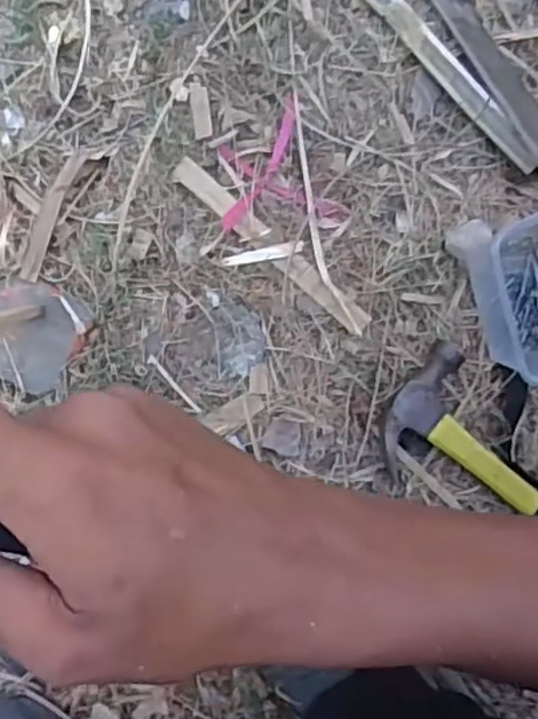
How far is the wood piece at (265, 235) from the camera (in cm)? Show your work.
Edge pixels: (177, 165), (366, 328)
Real size ≈ 17.3 cm
Size in the image = √((366 - 177)² + (328 - 165)²) = 250 px
Focal length ≈ 740 px
Distance = focal length × real size / size in the image = 740 × 17.3 / 250 = 51.2 cm
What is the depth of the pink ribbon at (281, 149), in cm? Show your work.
Edge pixels: (291, 96), (224, 229)
Real size ≈ 10.3 cm
Size in the image = √((291 - 224)² + (229 - 96)²) = 149 px
Distance = focal length × real size / size in the image = 740 × 10.3 / 149 = 51.2 cm
